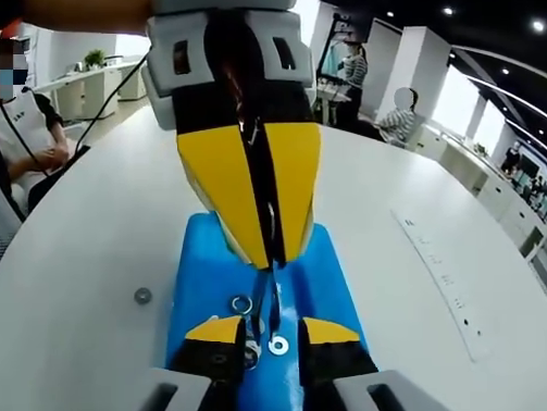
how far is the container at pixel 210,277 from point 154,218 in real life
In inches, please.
4.2

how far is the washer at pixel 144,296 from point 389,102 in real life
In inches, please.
173.9

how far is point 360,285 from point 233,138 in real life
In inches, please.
8.6

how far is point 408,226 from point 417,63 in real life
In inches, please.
161.0

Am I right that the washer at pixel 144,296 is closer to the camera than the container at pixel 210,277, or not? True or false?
True.

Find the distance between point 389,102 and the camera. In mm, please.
3465

